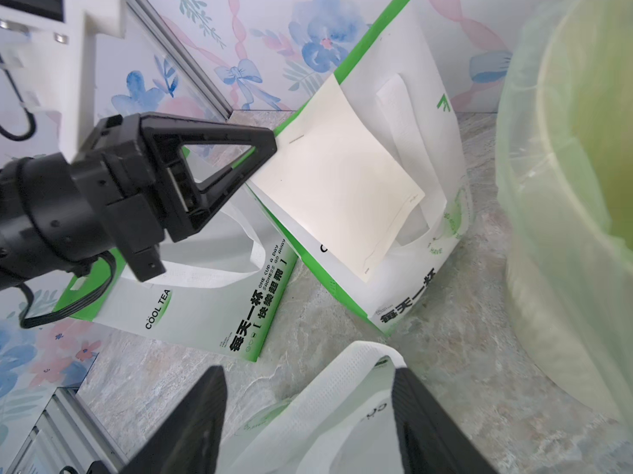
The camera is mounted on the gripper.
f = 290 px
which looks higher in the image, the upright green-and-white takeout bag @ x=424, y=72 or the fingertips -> The upright green-and-white takeout bag @ x=424, y=72 is higher in the image.
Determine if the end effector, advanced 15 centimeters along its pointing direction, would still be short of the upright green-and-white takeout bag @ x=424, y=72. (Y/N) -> Y
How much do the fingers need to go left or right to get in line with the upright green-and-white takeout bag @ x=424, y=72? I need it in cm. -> Roughly 9.0 centimeters to the right for the upright green-and-white takeout bag @ x=424, y=72.
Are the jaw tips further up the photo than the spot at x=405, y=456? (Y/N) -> Y.
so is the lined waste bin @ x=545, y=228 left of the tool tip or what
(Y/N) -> N
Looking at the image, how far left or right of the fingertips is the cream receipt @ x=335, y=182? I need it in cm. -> It comes to 1.4 centimeters to the right.
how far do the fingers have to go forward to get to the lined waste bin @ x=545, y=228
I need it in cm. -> About 5.5 centimeters.
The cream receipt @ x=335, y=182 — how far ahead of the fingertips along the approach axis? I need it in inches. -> Around 6.0 inches forward.
